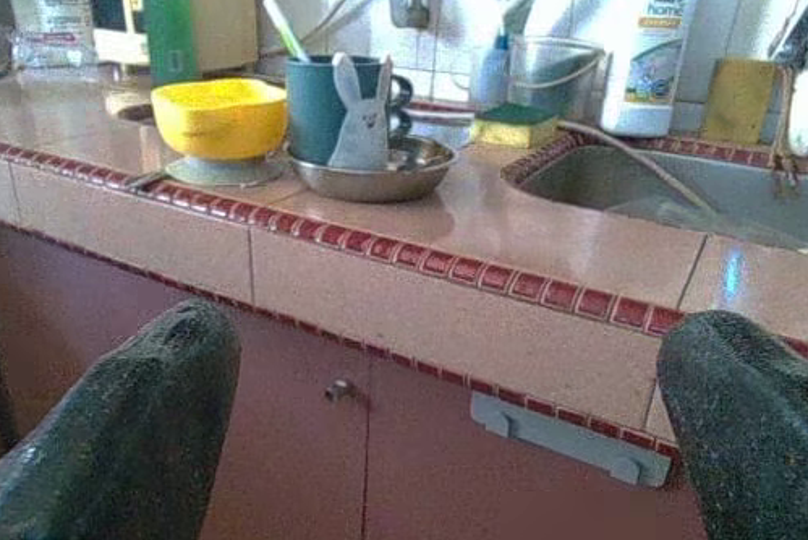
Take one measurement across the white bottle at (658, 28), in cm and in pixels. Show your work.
Real size ≈ 6.4 cm
Edge pixels: (630, 22), (687, 35)
Size in the image = √((687 − 630)² + (35 − 22)²) = 58 px
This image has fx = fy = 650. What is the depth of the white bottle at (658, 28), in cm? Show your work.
Distance from the camera = focal length × real size ÷ size in the image = 650 × 6.4 ÷ 58 = 71.7 cm
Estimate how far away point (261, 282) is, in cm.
47.5
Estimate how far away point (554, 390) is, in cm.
38.3
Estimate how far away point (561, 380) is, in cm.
37.8
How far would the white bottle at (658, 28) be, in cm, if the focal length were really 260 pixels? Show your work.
Distance from the camera = focal length × real size ÷ size in the image = 260 × 6.4 ÷ 58 = 28.7 cm
